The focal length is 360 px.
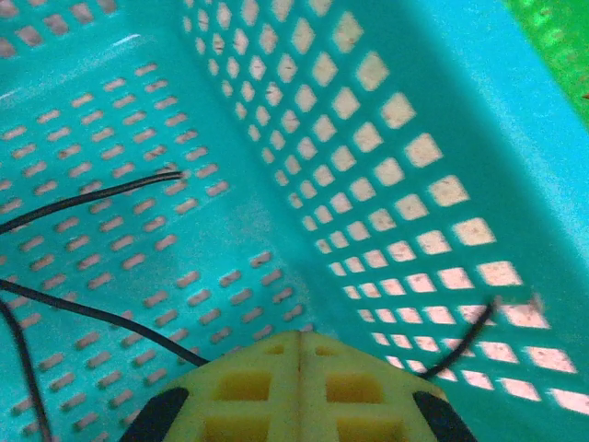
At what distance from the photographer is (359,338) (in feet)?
0.488

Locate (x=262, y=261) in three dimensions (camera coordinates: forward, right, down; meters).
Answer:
(0.154, -0.014, 0.017)

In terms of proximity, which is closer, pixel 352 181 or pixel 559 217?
pixel 559 217

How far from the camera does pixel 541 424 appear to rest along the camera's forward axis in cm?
8.7

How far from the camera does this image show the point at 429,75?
6.9cm

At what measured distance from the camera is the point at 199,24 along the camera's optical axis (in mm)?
135

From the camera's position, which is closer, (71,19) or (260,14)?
(260,14)

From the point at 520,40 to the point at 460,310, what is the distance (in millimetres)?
64

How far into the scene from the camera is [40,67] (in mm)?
147

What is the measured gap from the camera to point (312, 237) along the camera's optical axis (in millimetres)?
143

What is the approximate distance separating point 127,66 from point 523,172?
0.159 meters

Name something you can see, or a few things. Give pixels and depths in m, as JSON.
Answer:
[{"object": "teal basket", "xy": [414, 138], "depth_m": 0.079}]

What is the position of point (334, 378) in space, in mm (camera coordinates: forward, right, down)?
(70, 8, 31)

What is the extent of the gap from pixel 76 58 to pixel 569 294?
187mm

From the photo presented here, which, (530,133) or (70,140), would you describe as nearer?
(530,133)

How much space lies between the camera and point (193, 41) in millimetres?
145

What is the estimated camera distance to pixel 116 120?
0.506ft
